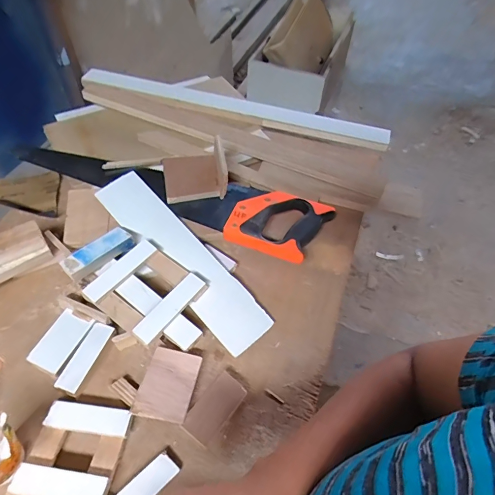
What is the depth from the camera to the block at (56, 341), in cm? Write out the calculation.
Opposite edges: (77, 316), (38, 368)
Actual span across the view ≈ 8.0 cm
Apparent span = √((77 − 38)² + (368 − 316)²) = 65 px
Focal length ≈ 390 px
Depth = focal length × actual span ÷ apparent span = 390 × 8.0 ÷ 65 = 48.0 cm
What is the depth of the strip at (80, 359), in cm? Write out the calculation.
Opposite edges: (104, 324), (63, 391)
Actual span across the view ≈ 9.5 cm
Apparent span = √((104 − 63)² + (391 − 324)²) = 79 px
Depth = focal length × actual span ÷ apparent span = 390 × 9.5 ÷ 79 = 46.9 cm
